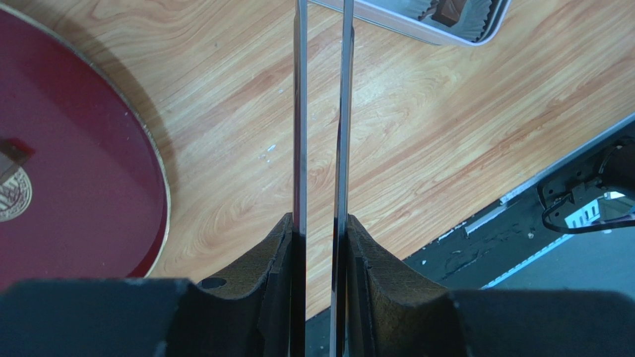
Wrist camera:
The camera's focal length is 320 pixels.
What side-to-side motion aligns the claw with the red plate at [85, 201]? I need it in centimeters. Positive means left. 21.6
How far ahead of the fingertips is the red plate at [85, 201], measured along the gripper's pointing direction? I need it in centimeters. 8.9
